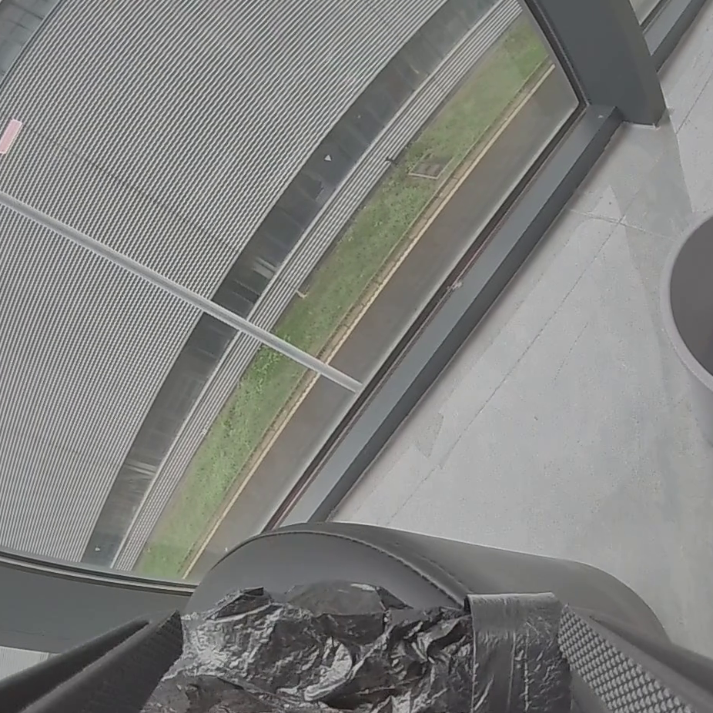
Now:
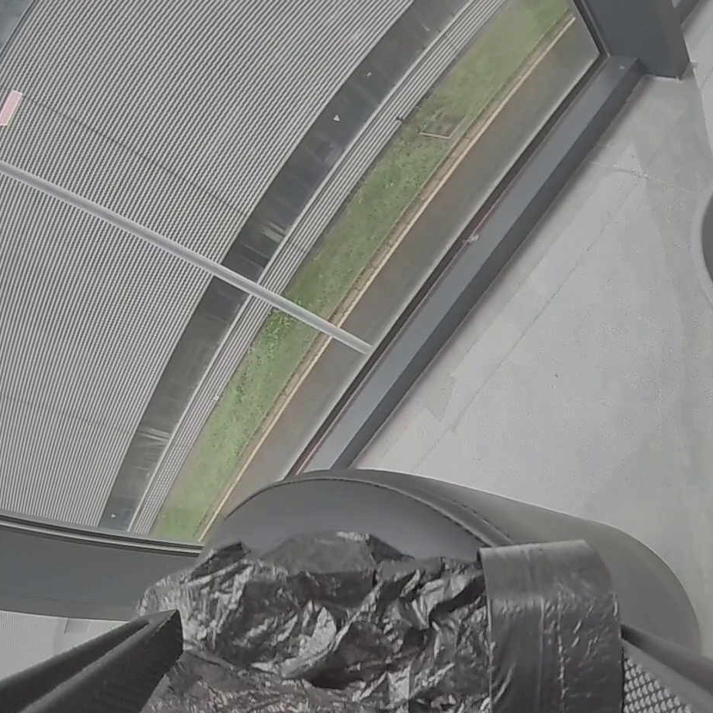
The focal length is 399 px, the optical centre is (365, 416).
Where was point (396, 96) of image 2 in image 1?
[386, 145]
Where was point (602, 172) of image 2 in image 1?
[582, 219]
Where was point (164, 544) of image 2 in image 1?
[149, 582]
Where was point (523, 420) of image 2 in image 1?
[504, 461]
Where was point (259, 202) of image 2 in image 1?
[250, 239]
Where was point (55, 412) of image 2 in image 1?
[43, 444]
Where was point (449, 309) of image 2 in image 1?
[433, 351]
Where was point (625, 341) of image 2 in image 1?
[603, 383]
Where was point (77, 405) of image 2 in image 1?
[65, 438]
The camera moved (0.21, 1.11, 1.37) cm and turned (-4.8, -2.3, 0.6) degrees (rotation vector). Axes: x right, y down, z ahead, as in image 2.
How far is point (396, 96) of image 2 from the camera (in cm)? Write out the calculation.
In image 1: (386, 145)
Lens distortion: too large to triangulate
Depth by eye ≈ 50.5 cm
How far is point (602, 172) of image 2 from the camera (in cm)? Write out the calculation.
In image 1: (582, 219)
Lens distortion: too large to triangulate
Depth by eye ≈ 57.9 cm
